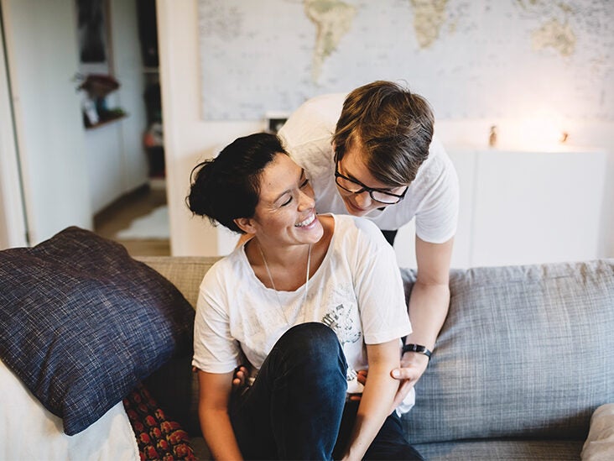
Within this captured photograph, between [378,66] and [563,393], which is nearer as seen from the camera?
[563,393]

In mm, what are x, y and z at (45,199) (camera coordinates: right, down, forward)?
(-1470, -175, 3730)

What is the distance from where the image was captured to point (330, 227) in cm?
150

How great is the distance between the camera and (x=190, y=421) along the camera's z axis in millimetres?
1636

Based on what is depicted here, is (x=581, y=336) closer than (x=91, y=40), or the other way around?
(x=581, y=336)

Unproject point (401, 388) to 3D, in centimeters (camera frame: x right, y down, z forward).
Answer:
(21, 35, 148)

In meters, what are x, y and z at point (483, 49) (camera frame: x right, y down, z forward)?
(0.90, -0.92, 3.38)

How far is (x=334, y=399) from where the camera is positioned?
1246mm

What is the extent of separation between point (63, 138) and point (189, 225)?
101cm

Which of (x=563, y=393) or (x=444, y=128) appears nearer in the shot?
(x=563, y=393)

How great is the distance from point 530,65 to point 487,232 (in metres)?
0.90

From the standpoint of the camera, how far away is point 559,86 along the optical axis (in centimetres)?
345

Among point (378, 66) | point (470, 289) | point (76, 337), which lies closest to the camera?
point (76, 337)

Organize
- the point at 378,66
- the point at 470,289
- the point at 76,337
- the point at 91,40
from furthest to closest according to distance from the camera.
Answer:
the point at 91,40, the point at 378,66, the point at 470,289, the point at 76,337

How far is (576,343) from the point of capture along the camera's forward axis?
1563mm

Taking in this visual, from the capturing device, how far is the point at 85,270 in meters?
1.54

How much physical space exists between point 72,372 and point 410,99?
2.84 feet

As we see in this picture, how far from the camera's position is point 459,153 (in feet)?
10.6

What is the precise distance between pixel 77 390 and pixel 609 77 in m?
3.13

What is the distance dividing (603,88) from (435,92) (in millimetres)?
876

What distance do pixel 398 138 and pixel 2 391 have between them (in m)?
0.92

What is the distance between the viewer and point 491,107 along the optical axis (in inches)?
136

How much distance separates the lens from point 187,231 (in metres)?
3.65
